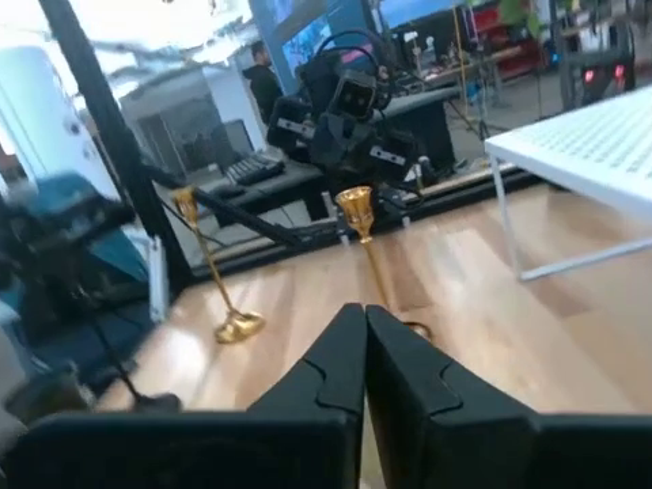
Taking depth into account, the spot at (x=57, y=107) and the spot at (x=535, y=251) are four hundred one centimetres apart.
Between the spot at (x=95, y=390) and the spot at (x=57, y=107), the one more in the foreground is the spot at (x=95, y=390).
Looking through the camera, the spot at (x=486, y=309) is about forty-four centimetres away.
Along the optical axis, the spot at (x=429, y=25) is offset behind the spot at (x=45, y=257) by three hundred sixty centimetres.
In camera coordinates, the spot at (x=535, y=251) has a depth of fifty-two centimetres.
